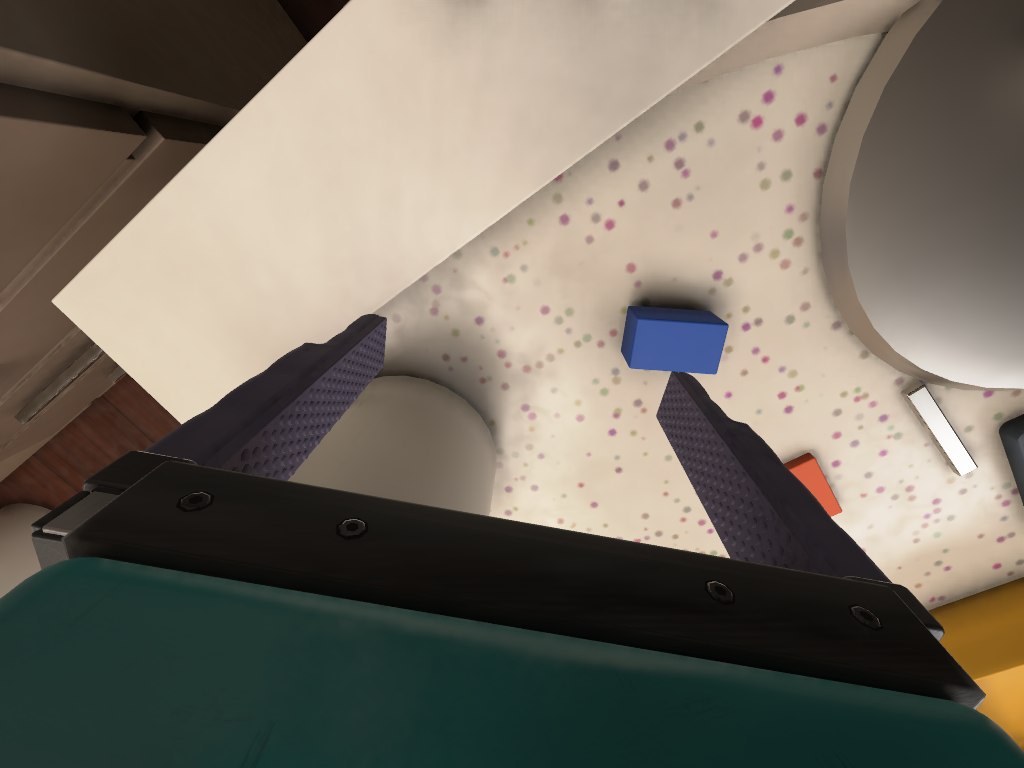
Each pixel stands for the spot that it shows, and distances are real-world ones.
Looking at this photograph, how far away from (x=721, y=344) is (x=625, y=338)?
0.260 ft

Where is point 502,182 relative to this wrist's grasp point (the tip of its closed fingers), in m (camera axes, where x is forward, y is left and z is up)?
(0.115, 0.013, 0.136)

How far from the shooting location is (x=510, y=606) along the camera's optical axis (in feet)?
0.205

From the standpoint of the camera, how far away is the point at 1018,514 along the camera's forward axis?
47.9 centimetres

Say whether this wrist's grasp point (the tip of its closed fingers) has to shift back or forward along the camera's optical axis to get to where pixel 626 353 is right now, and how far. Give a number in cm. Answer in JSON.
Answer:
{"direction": "forward", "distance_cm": 19.5}

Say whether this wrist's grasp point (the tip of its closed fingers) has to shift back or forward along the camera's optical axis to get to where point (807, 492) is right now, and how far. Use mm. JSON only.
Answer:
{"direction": "back", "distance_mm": 81}

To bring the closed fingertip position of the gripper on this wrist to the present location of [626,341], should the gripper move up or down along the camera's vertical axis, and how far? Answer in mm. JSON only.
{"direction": "up", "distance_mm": 31}

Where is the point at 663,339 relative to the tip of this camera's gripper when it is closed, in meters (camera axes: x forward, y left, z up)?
(0.169, -0.120, 0.030)

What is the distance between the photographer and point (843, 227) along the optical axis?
0.356 metres

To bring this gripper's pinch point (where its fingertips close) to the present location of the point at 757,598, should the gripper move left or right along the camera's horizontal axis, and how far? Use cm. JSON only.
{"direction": "right", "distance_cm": 3.3}

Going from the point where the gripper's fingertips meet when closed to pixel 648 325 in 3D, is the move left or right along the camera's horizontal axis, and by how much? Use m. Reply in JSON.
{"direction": "right", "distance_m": 0.106}

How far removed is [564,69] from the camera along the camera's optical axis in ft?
0.966

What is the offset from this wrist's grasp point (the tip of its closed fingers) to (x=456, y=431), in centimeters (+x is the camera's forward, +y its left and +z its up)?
(19.0, 5.5, -4.9)

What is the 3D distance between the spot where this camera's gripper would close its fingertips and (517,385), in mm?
242

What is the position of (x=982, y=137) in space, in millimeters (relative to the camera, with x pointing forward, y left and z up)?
(324, -336, 176)

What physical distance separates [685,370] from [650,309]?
62mm

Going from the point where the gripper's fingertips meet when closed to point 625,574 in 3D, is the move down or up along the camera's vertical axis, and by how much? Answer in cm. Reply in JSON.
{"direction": "down", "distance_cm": 3.7}

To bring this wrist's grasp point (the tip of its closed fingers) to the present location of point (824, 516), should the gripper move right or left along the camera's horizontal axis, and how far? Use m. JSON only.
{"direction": "right", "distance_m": 0.075}

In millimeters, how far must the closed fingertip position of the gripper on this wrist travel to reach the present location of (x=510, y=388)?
244

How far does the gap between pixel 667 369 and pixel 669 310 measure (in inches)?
2.17
